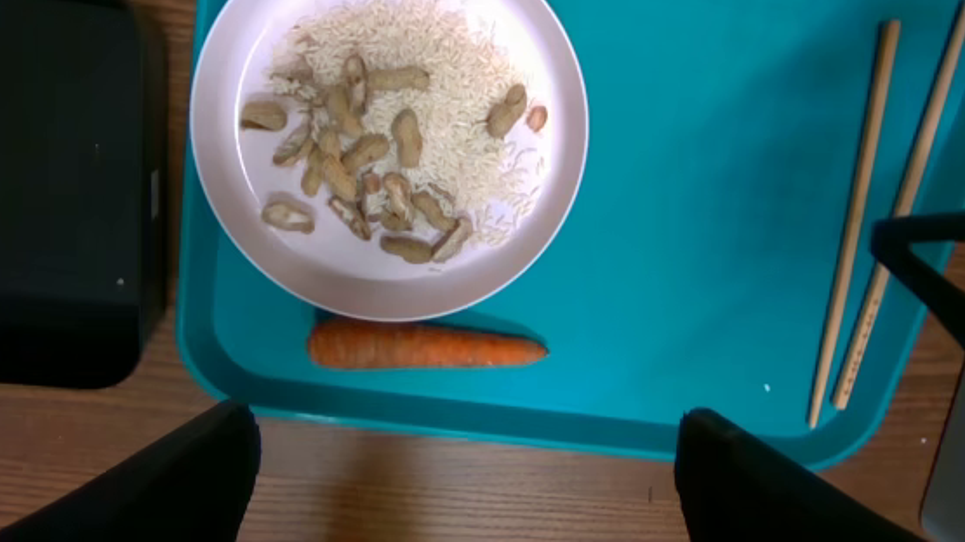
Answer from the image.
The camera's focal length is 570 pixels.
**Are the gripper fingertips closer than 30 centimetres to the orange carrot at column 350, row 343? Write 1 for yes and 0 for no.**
1

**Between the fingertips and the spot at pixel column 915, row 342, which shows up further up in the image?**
the spot at pixel column 915, row 342

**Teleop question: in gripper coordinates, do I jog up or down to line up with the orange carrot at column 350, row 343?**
down

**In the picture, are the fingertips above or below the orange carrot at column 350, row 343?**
below

